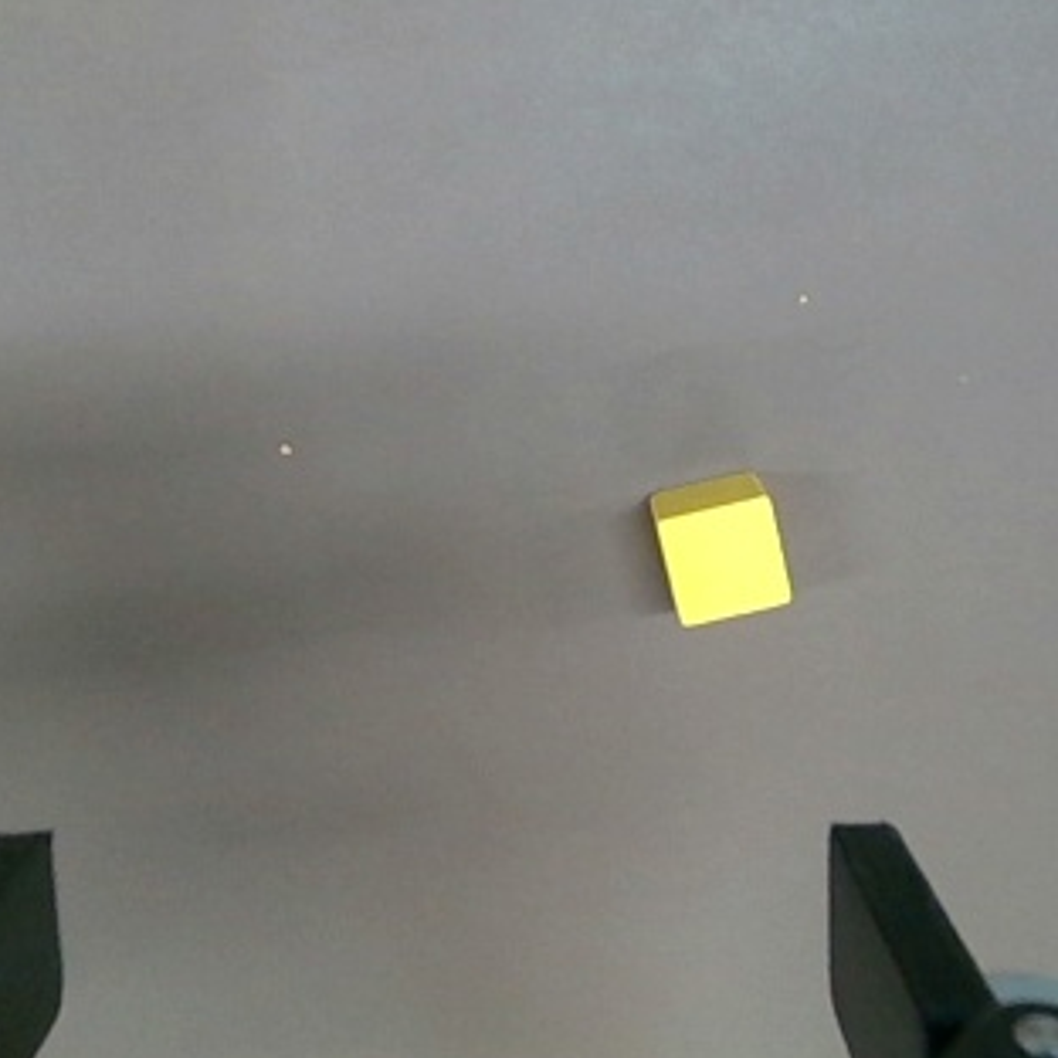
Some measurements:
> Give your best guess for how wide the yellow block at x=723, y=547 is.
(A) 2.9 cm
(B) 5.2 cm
B
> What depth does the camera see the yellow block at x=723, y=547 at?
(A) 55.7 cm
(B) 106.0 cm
A
